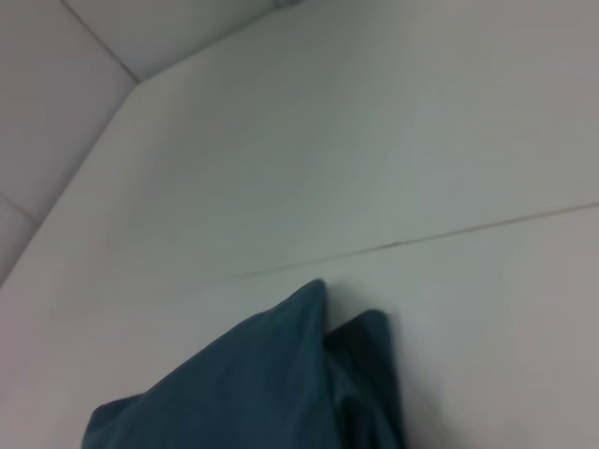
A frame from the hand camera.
Is the point at (534, 225) farther from the camera than the point at (211, 267)?
Answer:
No
Tell me the distance from the viewpoint to the point at (124, 50). Roughly is fine. Tell me briefly.
Answer:
The estimated depth of the point at (124, 50) from the camera is 116 cm.
In this image, is the point at (486, 224) over 60 cm away from the camera?
Answer:
No
i need the depth for the point at (63, 325)
Roughly is fine. Tell me briefly.
Answer:
The point at (63, 325) has a depth from the camera of 69 cm.
quick q: the point at (129, 65) under 300 cm from the cam?
Answer:
Yes
I'm wondering how far the point at (211, 267) is from the point at (534, 225). Roughly is fine. Tell me briefly.
Answer:
Taking depth into account, the point at (534, 225) and the point at (211, 267) are 32 cm apart.
The point at (420, 34) — depth? Roughly is fine. Tell me briefly.
Answer:
The point at (420, 34) sits 64 cm from the camera.
